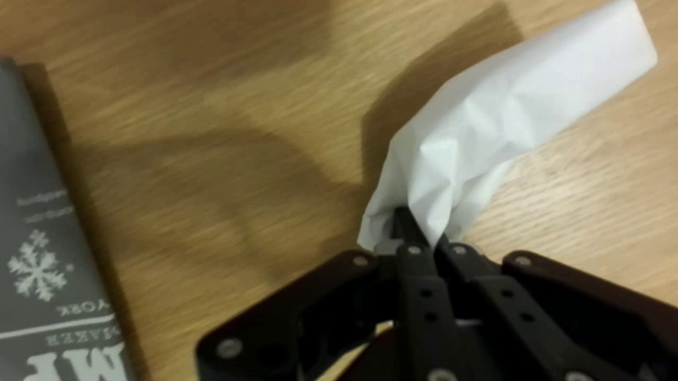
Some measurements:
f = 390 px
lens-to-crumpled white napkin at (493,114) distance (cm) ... 13
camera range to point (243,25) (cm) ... 15
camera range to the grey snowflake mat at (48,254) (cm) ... 15
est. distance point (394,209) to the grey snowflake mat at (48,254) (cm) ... 14
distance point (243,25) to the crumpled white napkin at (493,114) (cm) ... 10
